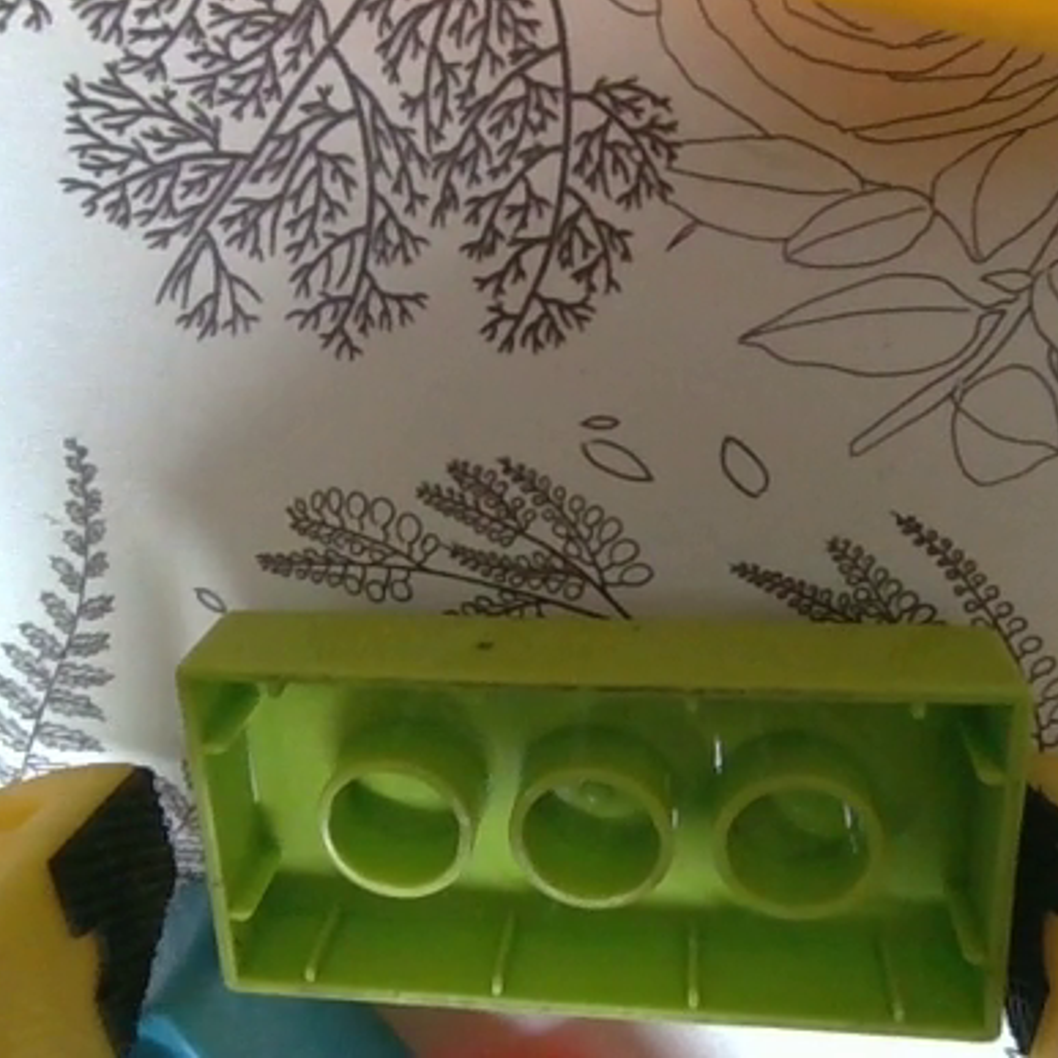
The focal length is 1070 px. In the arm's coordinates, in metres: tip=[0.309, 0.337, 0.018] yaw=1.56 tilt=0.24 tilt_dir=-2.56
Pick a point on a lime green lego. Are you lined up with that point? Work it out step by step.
Lime green lego: at (600, 810)
Spot straight below the gripper: (568, 807)
Gap right in the image ≈ 0.004 m
Gap up in the image ≈ 0.002 m
Image right, in the arm's axes = (cos(yaw), sin(yaw)) = (cos(1.56), sin(1.56)) = (0.011, 1.000)
Image up, in the arm's axes = (-sin(yaw), cos(yaw)) = (-1.000, 0.011)
Move = gap right * image right + gap up * image up = 0.004 * (0.011, 1.000) + 0.002 * (-1.000, 0.011) = (-0.002, 0.004) m
New position = tip + move = (0.309, 0.337) + (-0.002, 0.004) = (0.307, 0.341) m
Length of the move = sqrt((-0.002)^2 + 0.004^2) = 0.004 m
Lined up (within 0.02 m)? 0.004 < 0.02, so yes
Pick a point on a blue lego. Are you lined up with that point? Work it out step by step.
Blue lego: at (220, 1015)
Spot straight below the gripper: (568, 807)
Gap right in the image ≈ -0.031 m
Gap up in the image ≈ -0.019 m
Image right, in the arm's axes = (cos(yaw), sin(yaw)) = (cos(1.56), sin(1.56)) = (0.011, 1.000)
Image up, in the arm's axes = (-sin(yaw), cos(yaw)) = (-1.000, 0.011)
Move = gap right * image right + gap up * image up = -0.031 * (0.011, 1.000) + (-0.019) * (-1.000, 0.011) = (0.019, -0.031) m
New position = tip + move = (0.309, 0.337) + (0.019, -0.031) = (0.328, 0.306) m
Length of the move = sqrt(0.019^2 + (-0.031)^2) = 0.036 m
Lined up (within 0.02 m)? 0.036 >= 0.02, so no
